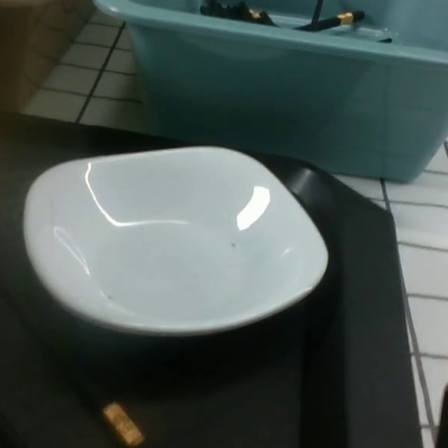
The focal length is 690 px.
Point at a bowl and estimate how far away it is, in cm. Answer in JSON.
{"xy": [178, 247], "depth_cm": 33.6}
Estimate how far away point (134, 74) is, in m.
0.49
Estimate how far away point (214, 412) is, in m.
0.27
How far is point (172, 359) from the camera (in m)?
0.29
